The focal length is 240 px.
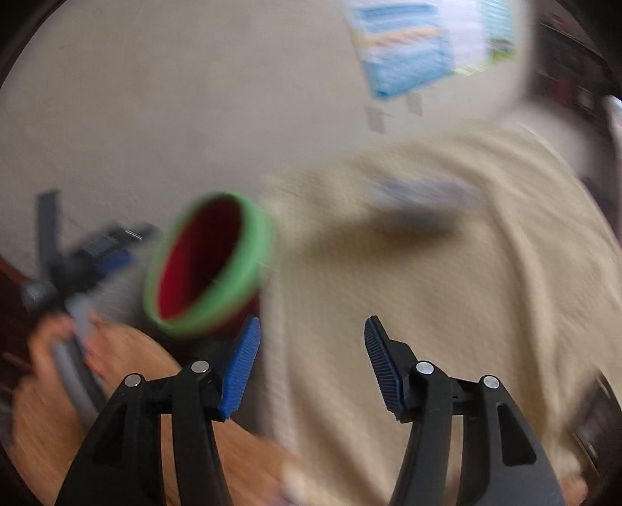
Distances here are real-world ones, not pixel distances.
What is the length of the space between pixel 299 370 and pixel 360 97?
0.63 metres

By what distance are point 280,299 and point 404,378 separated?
0.22 meters

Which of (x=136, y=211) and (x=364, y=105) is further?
(x=364, y=105)

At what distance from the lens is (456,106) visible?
673 mm

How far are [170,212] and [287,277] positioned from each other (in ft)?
1.24

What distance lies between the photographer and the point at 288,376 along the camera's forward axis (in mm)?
228

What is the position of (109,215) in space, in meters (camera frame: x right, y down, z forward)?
(-0.456, -0.106, 0.386)

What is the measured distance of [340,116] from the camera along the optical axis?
0.53m

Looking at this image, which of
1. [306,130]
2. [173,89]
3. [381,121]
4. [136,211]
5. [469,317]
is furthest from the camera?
[381,121]

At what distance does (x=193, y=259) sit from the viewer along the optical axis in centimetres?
45.3

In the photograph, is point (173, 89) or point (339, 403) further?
point (173, 89)

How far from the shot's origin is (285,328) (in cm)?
25.6

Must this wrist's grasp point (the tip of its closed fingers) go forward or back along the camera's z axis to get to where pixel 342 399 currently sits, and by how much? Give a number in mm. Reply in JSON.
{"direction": "forward", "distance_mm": 71}

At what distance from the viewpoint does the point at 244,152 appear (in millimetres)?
480

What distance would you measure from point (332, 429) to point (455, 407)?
0.548ft

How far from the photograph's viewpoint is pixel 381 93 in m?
0.53

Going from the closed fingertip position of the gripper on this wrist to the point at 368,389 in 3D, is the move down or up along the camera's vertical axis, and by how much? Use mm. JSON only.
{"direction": "down", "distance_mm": 82}

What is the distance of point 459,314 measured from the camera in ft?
0.65

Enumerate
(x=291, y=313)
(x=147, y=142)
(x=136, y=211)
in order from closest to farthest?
(x=291, y=313) < (x=147, y=142) < (x=136, y=211)

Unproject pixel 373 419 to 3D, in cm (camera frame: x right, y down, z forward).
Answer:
(5.7, 14.4, 18.1)

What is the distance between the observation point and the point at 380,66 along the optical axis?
45.8 centimetres

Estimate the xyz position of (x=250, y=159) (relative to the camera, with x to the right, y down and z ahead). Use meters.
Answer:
(-0.141, -0.237, 0.499)

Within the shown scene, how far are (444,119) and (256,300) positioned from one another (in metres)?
0.93

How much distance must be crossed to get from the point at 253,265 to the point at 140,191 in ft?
1.17

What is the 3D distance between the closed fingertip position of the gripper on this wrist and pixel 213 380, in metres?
0.07

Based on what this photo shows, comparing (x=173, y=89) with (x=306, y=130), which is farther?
(x=306, y=130)

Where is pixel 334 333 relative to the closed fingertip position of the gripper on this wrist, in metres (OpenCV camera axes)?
(0.022, 0.036, 0.108)
